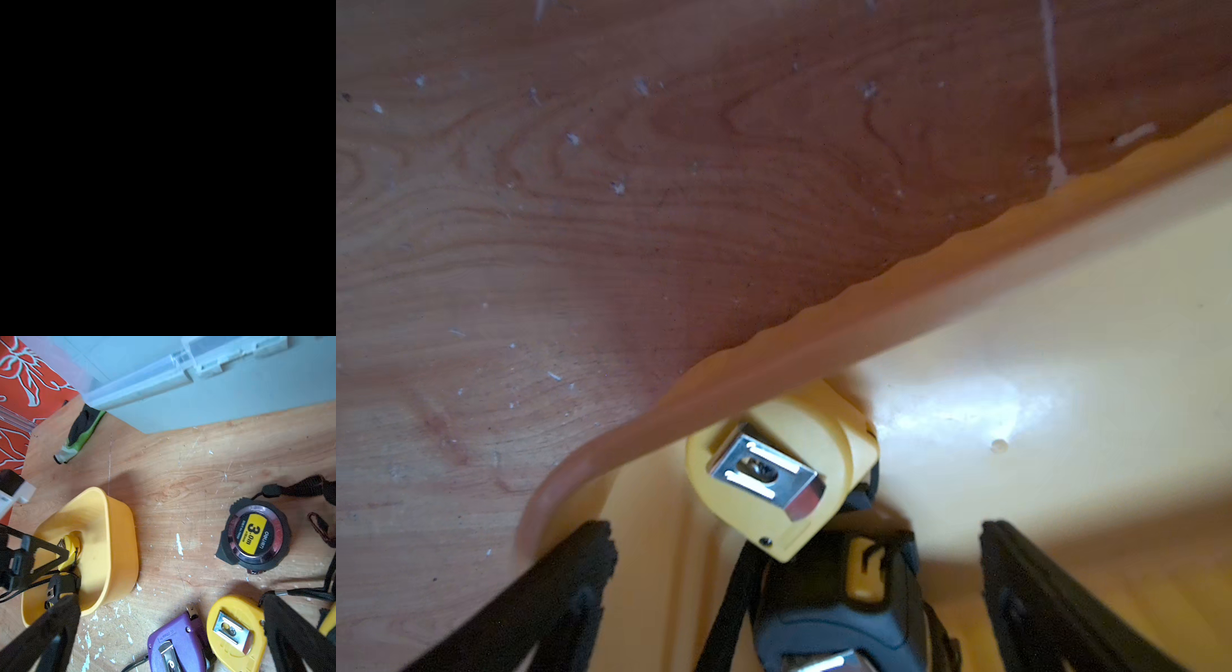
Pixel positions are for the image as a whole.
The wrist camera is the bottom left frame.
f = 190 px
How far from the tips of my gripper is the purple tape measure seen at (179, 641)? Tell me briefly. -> I estimate 132 mm.
